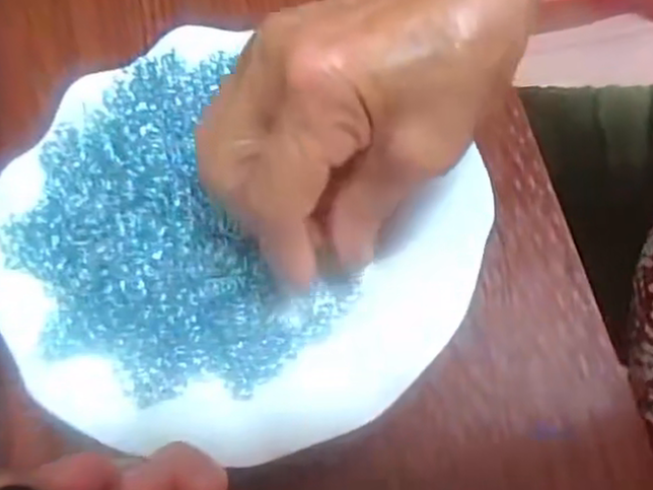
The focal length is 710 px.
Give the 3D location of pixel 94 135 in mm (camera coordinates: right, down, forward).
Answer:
(-90, -43, 298)

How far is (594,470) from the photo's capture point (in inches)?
9.80

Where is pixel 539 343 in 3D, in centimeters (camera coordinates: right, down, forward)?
(8.4, 3.9, 27.2)

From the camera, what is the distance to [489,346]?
0.904 ft

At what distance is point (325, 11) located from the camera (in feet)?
0.75

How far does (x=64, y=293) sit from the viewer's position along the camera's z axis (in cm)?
27.0

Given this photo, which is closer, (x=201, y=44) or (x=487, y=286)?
(x=487, y=286)

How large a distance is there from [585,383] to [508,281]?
51 millimetres

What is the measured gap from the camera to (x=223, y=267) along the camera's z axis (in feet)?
0.91

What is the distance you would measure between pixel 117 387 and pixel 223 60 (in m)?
0.14

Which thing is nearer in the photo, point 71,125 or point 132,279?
point 132,279

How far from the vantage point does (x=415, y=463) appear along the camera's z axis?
0.27 metres

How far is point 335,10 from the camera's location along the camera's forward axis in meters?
0.23

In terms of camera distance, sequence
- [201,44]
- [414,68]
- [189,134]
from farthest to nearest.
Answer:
[201,44] > [189,134] > [414,68]

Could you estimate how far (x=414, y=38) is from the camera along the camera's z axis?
0.21m

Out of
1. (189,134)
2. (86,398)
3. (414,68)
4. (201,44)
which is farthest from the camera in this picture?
(201,44)

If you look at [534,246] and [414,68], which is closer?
[414,68]

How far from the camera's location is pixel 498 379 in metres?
0.27

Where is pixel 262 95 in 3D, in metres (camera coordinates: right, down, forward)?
(-0.019, -0.045, 0.222)

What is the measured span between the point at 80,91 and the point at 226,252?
0.10 metres

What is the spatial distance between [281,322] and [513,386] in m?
0.09

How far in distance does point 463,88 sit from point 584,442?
138 mm

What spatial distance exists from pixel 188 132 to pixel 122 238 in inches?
1.91
